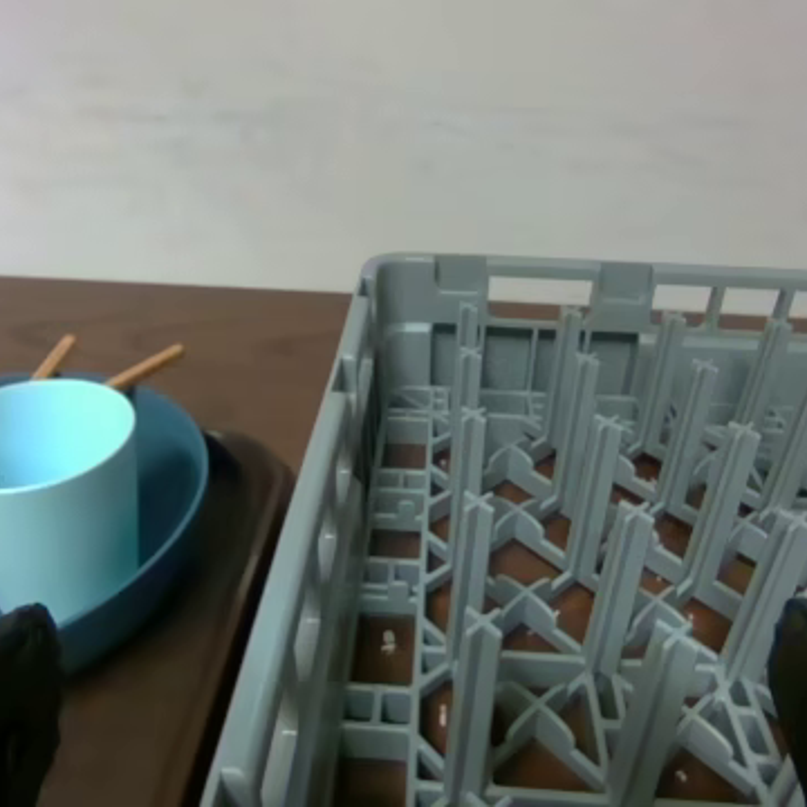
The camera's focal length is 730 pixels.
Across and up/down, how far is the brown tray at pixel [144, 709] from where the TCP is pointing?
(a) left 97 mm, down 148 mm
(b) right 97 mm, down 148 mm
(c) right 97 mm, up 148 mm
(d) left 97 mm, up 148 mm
(a) left 97 mm, down 148 mm
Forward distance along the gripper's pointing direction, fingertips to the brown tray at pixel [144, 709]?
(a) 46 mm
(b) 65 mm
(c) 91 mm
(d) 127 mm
(d) 127 mm
